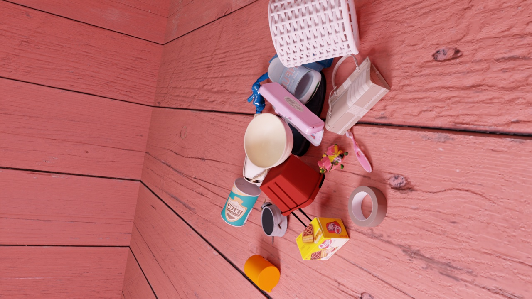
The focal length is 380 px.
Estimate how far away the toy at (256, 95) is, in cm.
137.2
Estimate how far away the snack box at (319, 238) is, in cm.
96.3
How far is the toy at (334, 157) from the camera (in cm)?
100.2
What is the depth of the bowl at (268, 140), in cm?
104.4
